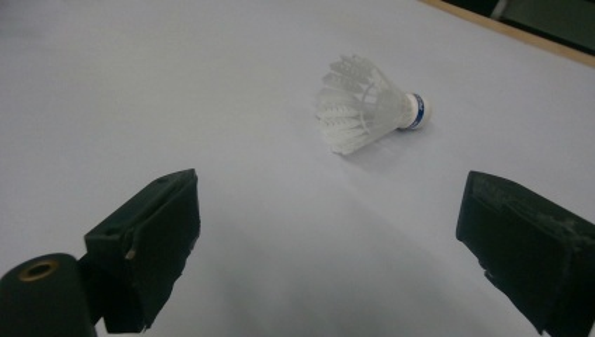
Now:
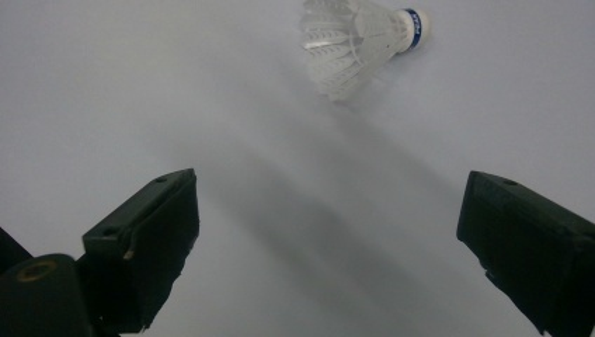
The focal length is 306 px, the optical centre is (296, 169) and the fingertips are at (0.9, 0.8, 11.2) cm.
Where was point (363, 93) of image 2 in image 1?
[374, 157]
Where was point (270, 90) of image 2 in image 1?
[285, 144]
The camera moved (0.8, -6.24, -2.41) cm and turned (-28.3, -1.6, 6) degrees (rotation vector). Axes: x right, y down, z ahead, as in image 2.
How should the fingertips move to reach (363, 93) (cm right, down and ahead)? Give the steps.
In image 1: (374, 157)
Lens distortion: small
With the camera's turn undone = (374, 157) rotated by (28.3, 1.6, -6) degrees = (386, -23)
Disparity in y = -23 − 93 = -116 px
Pixels from centre = -23 − 169 = -192 px
Depth = (focal length × move down − pixels from centre × move ahead) / disparity = (306 × (-6.24) − (-192) × (-2.41)) / (-116) = (-1909.44 − 462.72) / (-116) = -2372.16 / (-116) = 20.4 cm
Right of the camera = (x − centre x) × depth / focal length = (363 − 296) × 20.4 / 306 = 4.5 cm
Down from the camera = (y − centre y) × depth / focal length = (93 − 169) × 20.4 / 306 = -5.1 cm
From the fingertips = (right, down, depth) − fingertips = (4.5, -5.1, 20.4) − (0.9, 0.8, 11.2) = (3.6, -5.9, 9.2) cm
Would closing now pinch that exact spot? no
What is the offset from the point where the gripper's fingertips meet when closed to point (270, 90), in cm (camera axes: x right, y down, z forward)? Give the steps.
In image 1: (285, 144)
Lens distortion: small
With the camera's turn undone = (285, 144) rotated by (28.3, 1.6, -6) degrees = (280, -28)
Disparity in y = -28 − 90 = -118 px
Pixels from centre = -28 − 169 = -197 px
Depth = (focal length × move down − pixels from centre × move ahead) / disparity = (306 × (-6.24) − (-197) × (-2.41)) / (-118) = (-1909.44 − 474.77) / (-118) = -2384.21 / (-118) = 20.2 cm
Right of the camera = (x − centre x) × depth / focal length = (270 − 296) × 20.2 / 306 = -1.7 cm
Down from the camera = (y − centre y) × depth / focal length = (90 − 169) × 20.2 / 306 = -5.2 cm
From the fingertips = (right, down, depth) − fingertips = (-1.7, -5.2, 20.2) − (0.9, 0.8, 11.2) = (-2.6, -6.0, 9.0) cm
Would closing now pinch that exact spot? no
